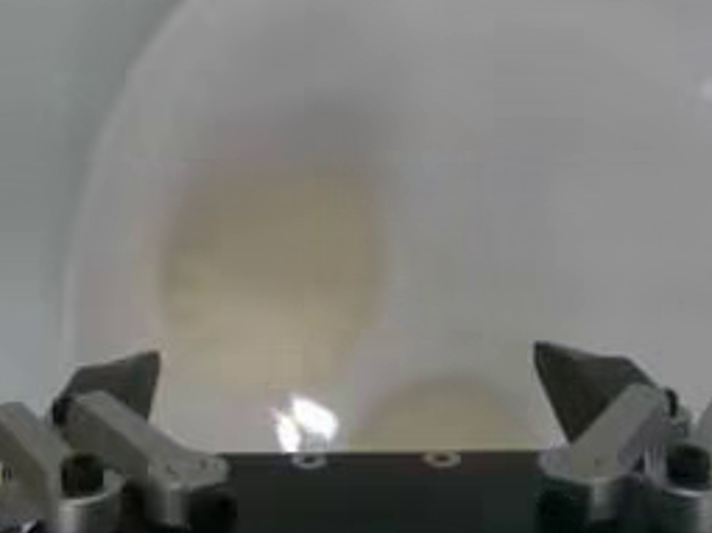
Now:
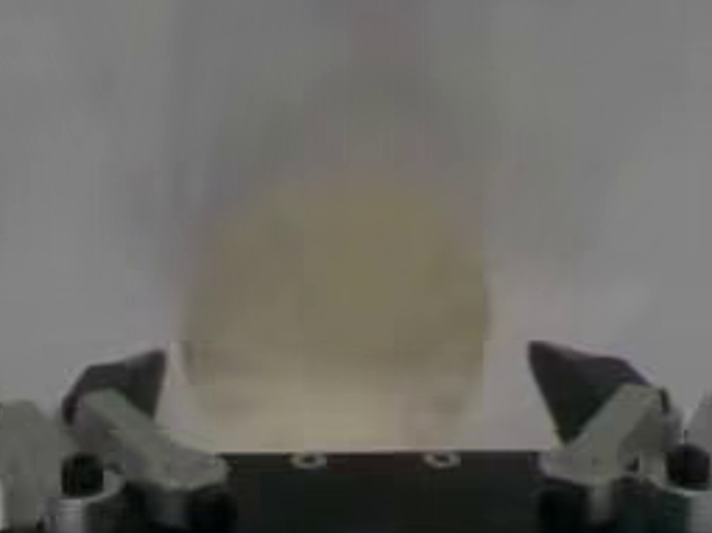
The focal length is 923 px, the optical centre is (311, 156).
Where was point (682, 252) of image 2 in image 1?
hidden
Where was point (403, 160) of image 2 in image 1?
[503, 386]
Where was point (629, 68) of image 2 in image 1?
[665, 339]
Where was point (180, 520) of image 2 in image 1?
on the gripper
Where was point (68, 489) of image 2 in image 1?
on the gripper
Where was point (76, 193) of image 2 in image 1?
[286, 386]
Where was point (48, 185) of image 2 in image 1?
[269, 378]
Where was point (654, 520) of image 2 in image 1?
on the gripper
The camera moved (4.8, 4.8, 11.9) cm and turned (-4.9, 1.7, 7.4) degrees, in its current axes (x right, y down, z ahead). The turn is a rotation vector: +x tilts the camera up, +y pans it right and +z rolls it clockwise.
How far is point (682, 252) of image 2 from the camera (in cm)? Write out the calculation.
In image 1: hidden, so can't triangulate
Depth ≈ 26.4 cm
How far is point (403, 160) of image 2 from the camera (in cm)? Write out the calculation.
In image 1: (503, 386)
Lens distortion: small
Corrected for the turn = (503, 386) rotated by (4.9, -1.7, -7.4) degrees = (494, 279)
Parallax in y = 279 - 160 = 119 px
Pixels from centre = 279 - 156 = 123 px
Depth = (focal length * move down - pixels from centre * move ahead) / parallax = (923 * 4.8 - 123 * 11.9) / 119 = (4430.4 - 1463.7) / 119 = 2966.7 / 119 = 24.9 cm
